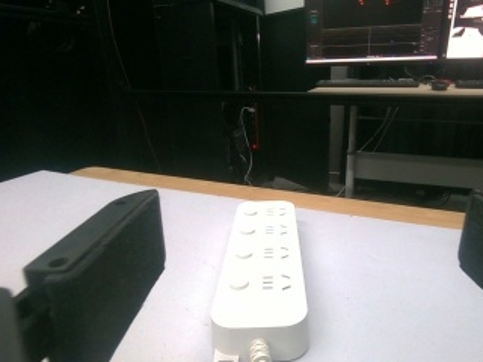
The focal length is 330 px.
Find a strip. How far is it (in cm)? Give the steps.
Position in the image: (263, 275)
Endpoints: (218, 281), (304, 281)
Span in pixels = 304 - 218 = 86 px
Physical span ~ 6.8 cm
Depth = focal length * physical span / span in pixels = 330 * 6.8 / 86 = 26.1 cm
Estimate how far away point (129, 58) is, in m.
1.54
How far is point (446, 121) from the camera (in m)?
1.90
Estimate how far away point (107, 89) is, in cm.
149.1
